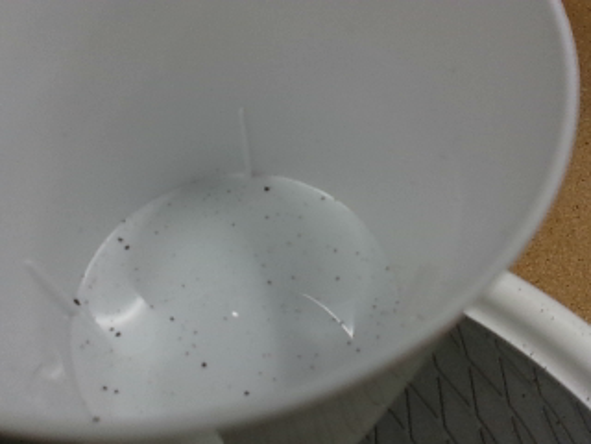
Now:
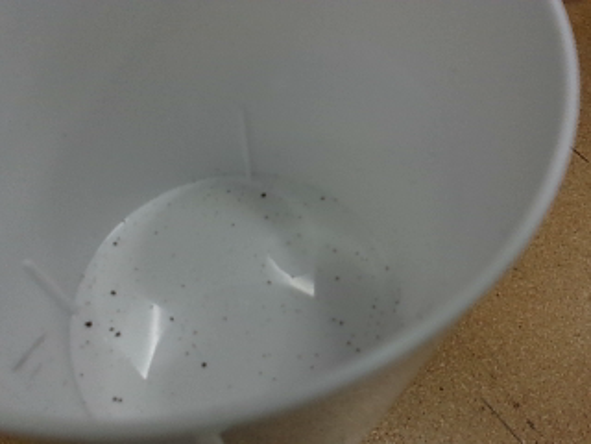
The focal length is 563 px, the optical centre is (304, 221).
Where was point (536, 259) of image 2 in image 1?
out of view
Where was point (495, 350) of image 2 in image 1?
out of view
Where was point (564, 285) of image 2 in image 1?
out of view
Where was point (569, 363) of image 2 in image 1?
out of view
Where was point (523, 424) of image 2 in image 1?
out of view
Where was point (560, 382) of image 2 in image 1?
out of view
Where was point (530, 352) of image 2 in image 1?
out of view
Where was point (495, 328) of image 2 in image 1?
out of view
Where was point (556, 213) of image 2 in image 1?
out of view
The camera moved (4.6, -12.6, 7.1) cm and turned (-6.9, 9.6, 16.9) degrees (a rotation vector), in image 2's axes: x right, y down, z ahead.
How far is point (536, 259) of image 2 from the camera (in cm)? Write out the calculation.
Same point in image 1: out of view, so can't triangulate
Estimated depth ≈ 37.9 cm
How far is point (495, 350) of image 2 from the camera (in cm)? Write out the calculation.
Same point in image 1: out of view, so can't triangulate
Estimated depth ≈ 34.7 cm
